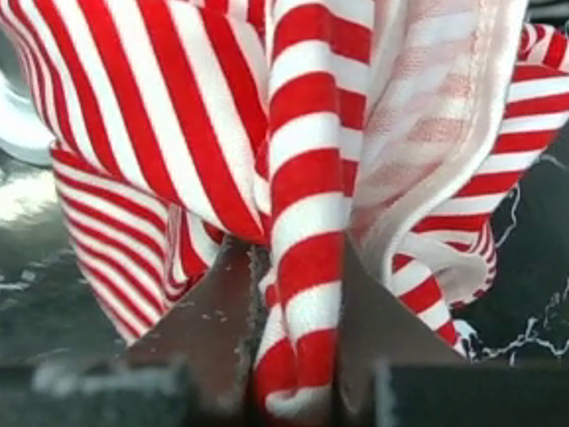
[request] At what distance from the camera does point column 221, row 160 appear, in mm? Roughly is fine. Digits only.
[reply] 120
[request] point column 312, row 410 further than 60 millimeters from cam
True or false?
[reply] true
[request] From where this photo was taken, how far away is point column 418, row 111, in mm? Roughly is fine. Digits only.
[reply] 133
[request] Estimate the true distance between point column 436, row 101 and point column 434, row 48. Use mm. Roughly is fine. Digits only.
[reply] 9
[request] closer to camera: point column 418, row 199 or point column 46, row 355?
[reply] point column 418, row 199
[request] Depth of point column 436, row 101 from the viewer, in mm? Roughly is fine. Digits only.
[reply] 133
[request] Where along the depth axis is point column 434, row 48, counting from the camera, in mm? Roughly is fine. Digits only.
[reply] 130
